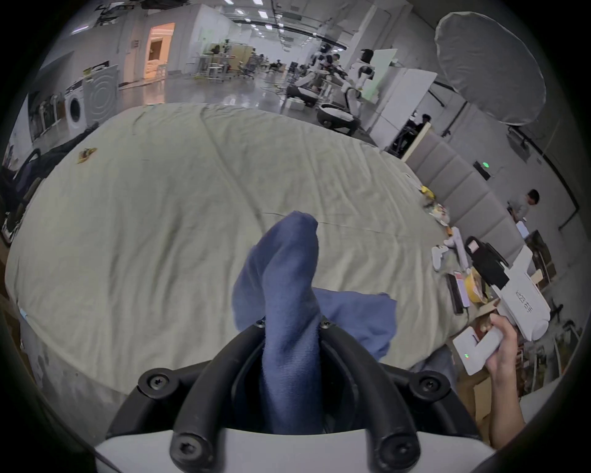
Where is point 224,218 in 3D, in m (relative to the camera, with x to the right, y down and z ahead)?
(-0.133, -0.035, 0.309)

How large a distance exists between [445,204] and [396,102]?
2804mm

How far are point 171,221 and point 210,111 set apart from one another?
0.548m

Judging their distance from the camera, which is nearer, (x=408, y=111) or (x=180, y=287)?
(x=180, y=287)

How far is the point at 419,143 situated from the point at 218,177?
130.9 centimetres

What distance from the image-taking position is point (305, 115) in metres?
2.745

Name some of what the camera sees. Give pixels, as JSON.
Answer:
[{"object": "small yellow scrap", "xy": [86, 155]}, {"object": "dark blue shirt", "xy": [287, 271]}]

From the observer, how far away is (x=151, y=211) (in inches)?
9.28

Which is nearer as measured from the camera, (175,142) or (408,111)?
(175,142)

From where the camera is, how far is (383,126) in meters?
2.450

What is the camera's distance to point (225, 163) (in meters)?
0.389

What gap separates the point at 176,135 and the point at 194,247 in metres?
0.360

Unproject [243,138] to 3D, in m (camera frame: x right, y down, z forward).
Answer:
(-0.169, -0.320, 0.494)

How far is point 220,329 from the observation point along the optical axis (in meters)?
0.203

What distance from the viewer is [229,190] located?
0.351m

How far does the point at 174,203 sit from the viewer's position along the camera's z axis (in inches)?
10.58

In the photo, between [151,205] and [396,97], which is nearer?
[151,205]

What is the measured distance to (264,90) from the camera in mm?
2923
